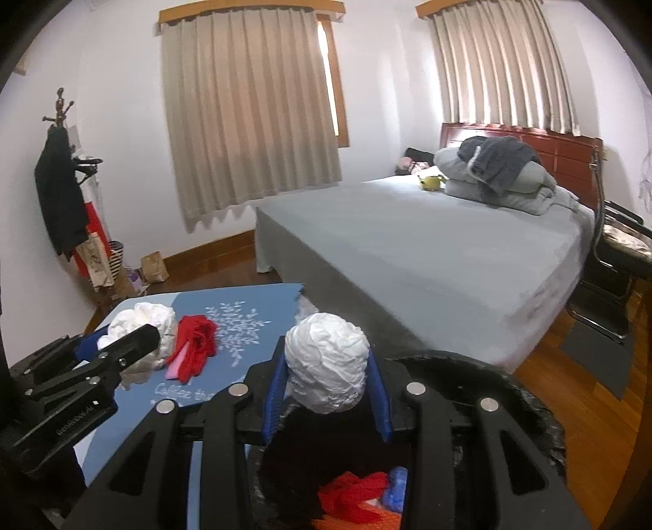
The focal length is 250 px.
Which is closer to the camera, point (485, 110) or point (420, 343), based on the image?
point (420, 343)

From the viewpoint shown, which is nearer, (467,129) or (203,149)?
(203,149)

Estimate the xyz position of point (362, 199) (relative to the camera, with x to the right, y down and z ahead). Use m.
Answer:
(0.204, -0.455, 1.403)

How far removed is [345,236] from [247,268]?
1.271 meters

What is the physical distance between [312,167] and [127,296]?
1.979m

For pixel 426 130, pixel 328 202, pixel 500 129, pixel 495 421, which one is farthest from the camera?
pixel 426 130

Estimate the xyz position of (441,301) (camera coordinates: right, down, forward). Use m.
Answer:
(0.241, 0.052, 0.490)

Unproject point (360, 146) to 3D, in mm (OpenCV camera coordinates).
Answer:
(357, -1410, 2426)

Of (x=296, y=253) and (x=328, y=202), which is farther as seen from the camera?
(x=328, y=202)

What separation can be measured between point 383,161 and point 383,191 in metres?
1.320

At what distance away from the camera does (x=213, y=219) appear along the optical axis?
2054mm

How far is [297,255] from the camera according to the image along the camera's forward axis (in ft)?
3.603

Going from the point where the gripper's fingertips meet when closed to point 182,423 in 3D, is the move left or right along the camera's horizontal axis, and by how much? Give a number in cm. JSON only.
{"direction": "left", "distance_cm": 4.6}

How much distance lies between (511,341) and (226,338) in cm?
61.7

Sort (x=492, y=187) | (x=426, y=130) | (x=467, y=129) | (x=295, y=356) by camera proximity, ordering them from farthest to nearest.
(x=426, y=130) → (x=467, y=129) → (x=492, y=187) → (x=295, y=356)

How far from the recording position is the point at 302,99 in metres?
1.871

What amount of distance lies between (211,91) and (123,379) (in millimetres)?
2304

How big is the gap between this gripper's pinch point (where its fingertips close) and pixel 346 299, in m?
0.600

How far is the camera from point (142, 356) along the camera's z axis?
0.117 meters

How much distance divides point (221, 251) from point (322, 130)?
1486mm

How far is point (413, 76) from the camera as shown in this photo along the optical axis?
2191 millimetres

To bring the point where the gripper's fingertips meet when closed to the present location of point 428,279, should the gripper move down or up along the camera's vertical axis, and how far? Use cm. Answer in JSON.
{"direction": "up", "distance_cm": 3.2}

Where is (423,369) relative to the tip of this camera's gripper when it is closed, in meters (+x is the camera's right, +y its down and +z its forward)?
(0.123, 0.083, 0.163)

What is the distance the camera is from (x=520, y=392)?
0.206 meters

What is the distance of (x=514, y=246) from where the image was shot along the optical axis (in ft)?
2.166

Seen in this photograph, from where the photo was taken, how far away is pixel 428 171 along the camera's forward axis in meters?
1.662

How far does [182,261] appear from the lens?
2.037 meters
